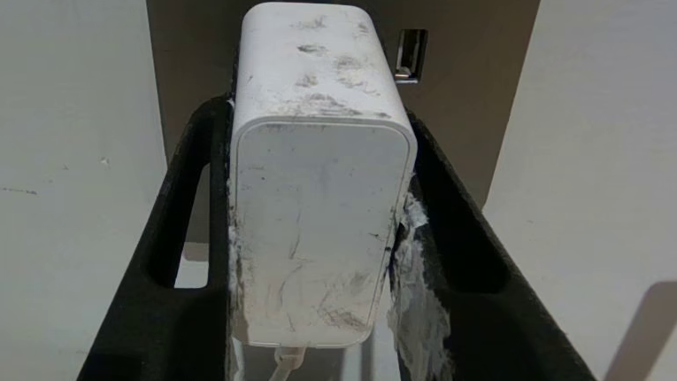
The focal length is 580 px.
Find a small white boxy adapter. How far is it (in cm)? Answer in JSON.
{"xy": [321, 144], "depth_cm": 9.3}
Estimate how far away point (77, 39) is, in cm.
13.9
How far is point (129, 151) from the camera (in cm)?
15.6
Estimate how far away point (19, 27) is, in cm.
13.8
